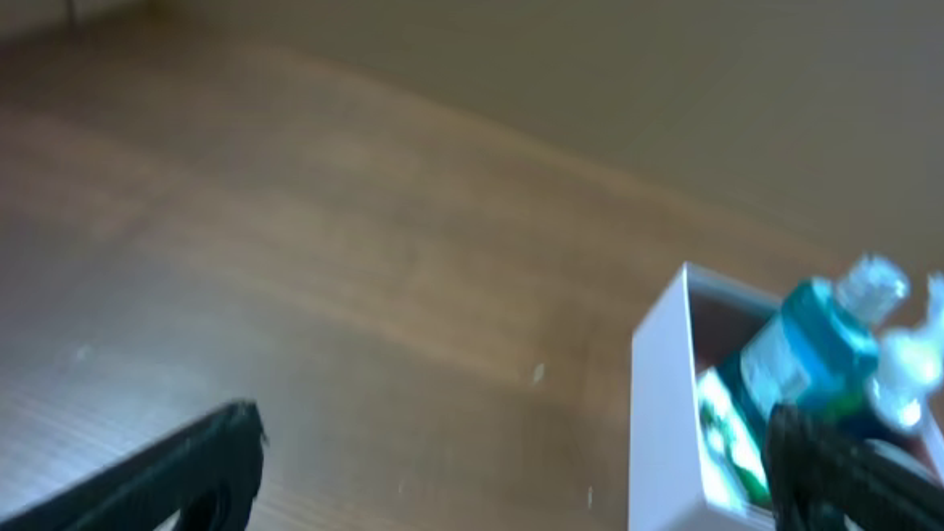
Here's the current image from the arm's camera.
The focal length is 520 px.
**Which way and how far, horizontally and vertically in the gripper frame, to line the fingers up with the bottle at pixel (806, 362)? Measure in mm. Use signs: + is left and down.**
-202, 161

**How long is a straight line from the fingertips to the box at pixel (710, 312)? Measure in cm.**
37.3

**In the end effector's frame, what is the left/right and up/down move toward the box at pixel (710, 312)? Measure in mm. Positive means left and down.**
-161, 170

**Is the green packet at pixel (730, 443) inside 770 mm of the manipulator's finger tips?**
Yes

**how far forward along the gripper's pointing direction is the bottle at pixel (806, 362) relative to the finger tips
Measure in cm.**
21.6

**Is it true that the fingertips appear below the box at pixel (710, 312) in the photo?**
Yes

